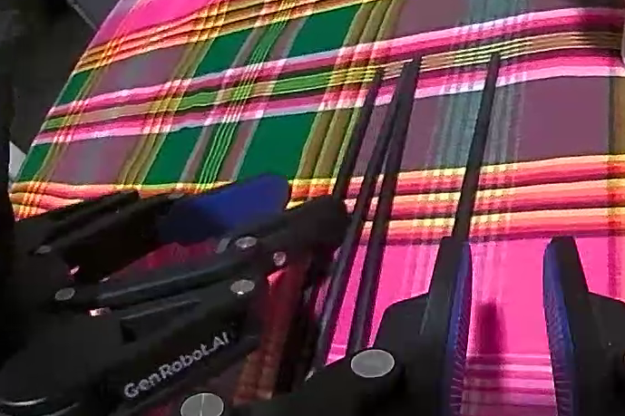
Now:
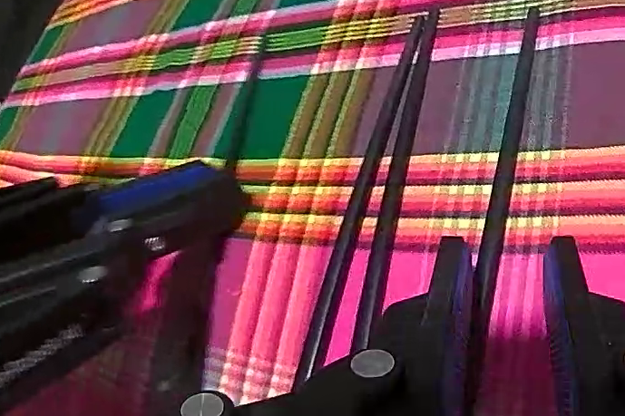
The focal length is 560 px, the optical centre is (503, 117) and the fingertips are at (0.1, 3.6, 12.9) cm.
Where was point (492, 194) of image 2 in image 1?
[461, 199]
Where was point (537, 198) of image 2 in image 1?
[494, 200]
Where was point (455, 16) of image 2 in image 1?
[434, 62]
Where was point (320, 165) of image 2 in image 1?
[328, 183]
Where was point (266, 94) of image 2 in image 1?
[280, 129]
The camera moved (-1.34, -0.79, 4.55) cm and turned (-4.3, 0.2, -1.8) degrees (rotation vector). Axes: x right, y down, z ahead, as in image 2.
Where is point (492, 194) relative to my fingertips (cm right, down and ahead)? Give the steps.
In image 1: (461, 199)
Lens distortion: small
Corrected for the turn = (461, 199) rotated by (4.3, -0.2, 1.8) degrees = (457, 155)
Parallax in y = 155 - 194 = -39 px
Pixels from centre = 155 - 117 = 38 px
Depth = (focal length * move down - pixels from centre * move ahead) / parallax = (560 * (-0.79) - 38 * 4.55) / (-39) = (-442.4 - 172.9) / (-39) = -615.3 / (-39) = 15.8 cm
Right of the camera = (x - centre x) * depth / focal length = (492 - 503) * 15.8 / 560 = -0.3 cm
Down from the camera = (y - centre y) * depth / focal length = (194 - 117) * 15.8 / 560 = 2.2 cm
Offset = (right, down, depth) - fingertips = (-0.3, 2.2, 15.8) - (0.1, 3.6, 12.9) = (-0.4, -1.4, 2.9) cm
Between the fingers? no
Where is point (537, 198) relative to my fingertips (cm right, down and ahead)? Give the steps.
In image 1: (494, 200)
Lens distortion: small
Corrected for the turn = (494, 200) rotated by (4.3, -0.2, 1.8) degrees = (490, 157)
Parallax in x = 490 - 537 = -47 px
Pixels from centre = 490 - 503 = -13 px
Depth = (focal length * move right - pixels from centre * move ahead) / parallax = (560 * (-1.34) - (-13) * 4.55) / (-47) = (-750.4 - (-59.15)) / (-47) = -691.25 / (-47) = 14.7 cm
Right of the camera = (x - centre x) * depth / focal length = (537 - 503) * 14.7 / 560 = 0.9 cm
Down from the camera = (y - centre y) * depth / focal length = (198 - 117) * 14.7 / 560 = 2.1 cm
Offset = (right, down, depth) - fingertips = (0.9, 2.1, 14.7) - (0.1, 3.6, 12.9) = (0.8, -1.5, 1.8) cm
Between the fingers? no
